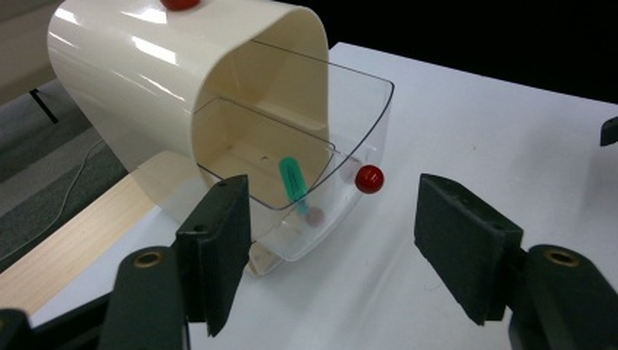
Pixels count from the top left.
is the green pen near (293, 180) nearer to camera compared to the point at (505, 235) no
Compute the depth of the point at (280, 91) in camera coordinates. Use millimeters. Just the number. 278
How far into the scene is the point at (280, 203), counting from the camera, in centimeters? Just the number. 32.7
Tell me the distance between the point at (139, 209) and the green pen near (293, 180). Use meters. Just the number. 0.253
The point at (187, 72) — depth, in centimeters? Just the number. 15.2
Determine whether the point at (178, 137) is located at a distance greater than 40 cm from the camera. no
